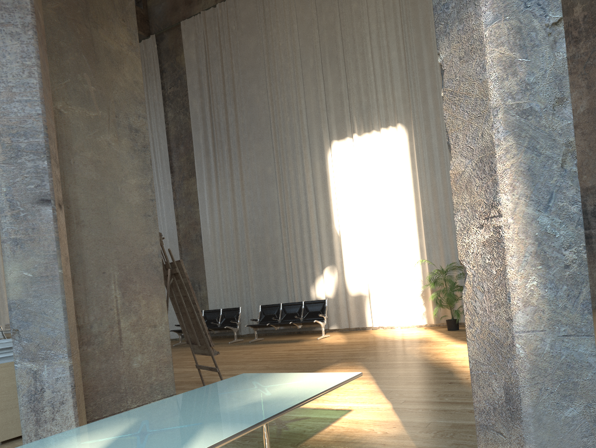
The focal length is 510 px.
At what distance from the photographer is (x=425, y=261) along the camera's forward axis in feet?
36.0

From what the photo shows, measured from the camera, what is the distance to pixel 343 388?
5.35 meters

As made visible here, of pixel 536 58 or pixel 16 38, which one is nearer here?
pixel 536 58

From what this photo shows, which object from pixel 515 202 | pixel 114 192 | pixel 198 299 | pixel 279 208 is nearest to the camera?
pixel 515 202

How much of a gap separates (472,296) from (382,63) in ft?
34.7

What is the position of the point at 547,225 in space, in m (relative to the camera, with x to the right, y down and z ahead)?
(0.85, 0.01, 1.76)

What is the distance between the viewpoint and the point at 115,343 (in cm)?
432

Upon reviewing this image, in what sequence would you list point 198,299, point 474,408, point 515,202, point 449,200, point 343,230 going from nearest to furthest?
1. point 515,202
2. point 474,408
3. point 449,200
4. point 343,230
5. point 198,299

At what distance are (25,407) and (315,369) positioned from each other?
4339 millimetres

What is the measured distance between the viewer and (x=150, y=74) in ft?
50.3

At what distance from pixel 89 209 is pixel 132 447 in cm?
282

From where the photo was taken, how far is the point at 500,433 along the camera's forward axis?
69.7 inches

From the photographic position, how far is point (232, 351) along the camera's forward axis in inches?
400

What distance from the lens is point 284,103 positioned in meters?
13.0

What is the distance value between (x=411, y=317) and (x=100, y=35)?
836cm

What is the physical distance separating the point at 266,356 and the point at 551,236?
7.56 metres

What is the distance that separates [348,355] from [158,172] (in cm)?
934

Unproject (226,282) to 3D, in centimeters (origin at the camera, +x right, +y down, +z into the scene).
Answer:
(-191, 155, 1359)

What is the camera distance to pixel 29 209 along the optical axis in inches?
125

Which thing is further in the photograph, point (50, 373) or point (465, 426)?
point (465, 426)

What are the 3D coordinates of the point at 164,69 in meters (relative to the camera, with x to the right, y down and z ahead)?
(-3.81, -4.33, 15.31)

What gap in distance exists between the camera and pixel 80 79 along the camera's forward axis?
4.54m

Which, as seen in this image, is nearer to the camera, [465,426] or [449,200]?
[465,426]
